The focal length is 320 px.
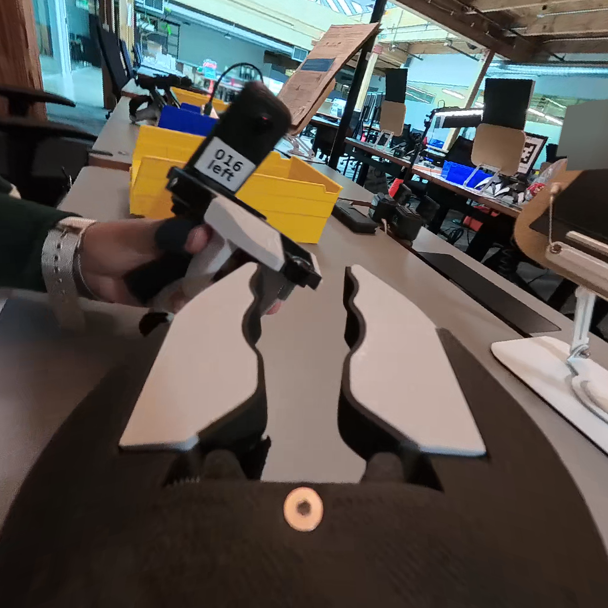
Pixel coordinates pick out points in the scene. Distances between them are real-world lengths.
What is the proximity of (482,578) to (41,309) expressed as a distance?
33.8cm

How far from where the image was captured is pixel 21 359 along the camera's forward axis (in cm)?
22.9

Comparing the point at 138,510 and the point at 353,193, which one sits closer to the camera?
the point at 138,510

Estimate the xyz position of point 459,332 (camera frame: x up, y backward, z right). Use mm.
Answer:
(-35, -421, 201)

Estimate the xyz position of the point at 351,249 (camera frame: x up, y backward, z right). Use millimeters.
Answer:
(101, -570, 86)

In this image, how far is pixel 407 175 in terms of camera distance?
225.9 centimetres

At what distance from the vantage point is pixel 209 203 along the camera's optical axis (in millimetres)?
171

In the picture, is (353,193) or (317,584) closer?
(317,584)

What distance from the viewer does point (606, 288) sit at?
0.285 m

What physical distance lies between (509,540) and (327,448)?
0.196 meters

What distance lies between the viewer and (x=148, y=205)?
40.4 centimetres

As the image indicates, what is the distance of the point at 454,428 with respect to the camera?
69mm

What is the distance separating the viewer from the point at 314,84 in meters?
1.121

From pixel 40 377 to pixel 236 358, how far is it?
215 millimetres

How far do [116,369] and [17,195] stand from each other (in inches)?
11.84

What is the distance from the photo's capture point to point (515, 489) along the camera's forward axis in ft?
0.194

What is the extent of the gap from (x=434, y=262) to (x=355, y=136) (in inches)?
164.25

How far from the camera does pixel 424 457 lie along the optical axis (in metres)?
0.065

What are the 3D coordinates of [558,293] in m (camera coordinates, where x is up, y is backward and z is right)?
(0.068, -1.802, 1.426)

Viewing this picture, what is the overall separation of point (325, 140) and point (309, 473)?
466.4 centimetres
